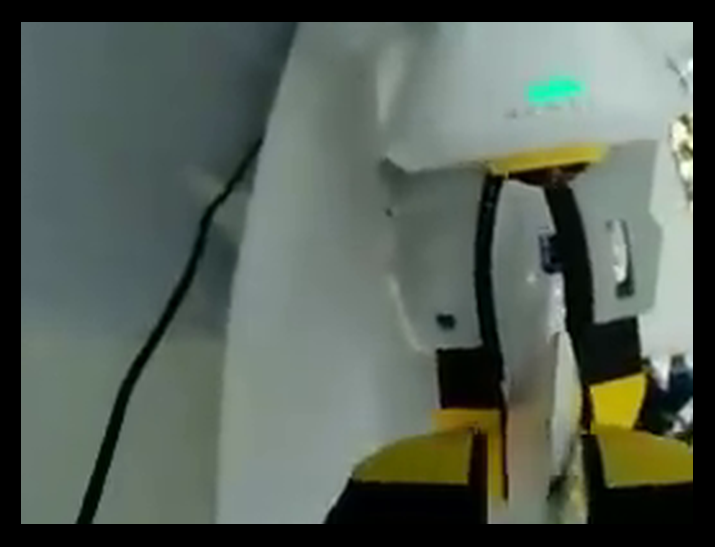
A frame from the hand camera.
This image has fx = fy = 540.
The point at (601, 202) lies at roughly 15.6cm from the camera.
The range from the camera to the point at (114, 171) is 28.7cm.
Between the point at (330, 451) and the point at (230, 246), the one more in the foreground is the point at (330, 451).
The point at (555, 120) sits 9.4cm from the camera.
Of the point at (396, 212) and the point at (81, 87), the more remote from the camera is the point at (81, 87).
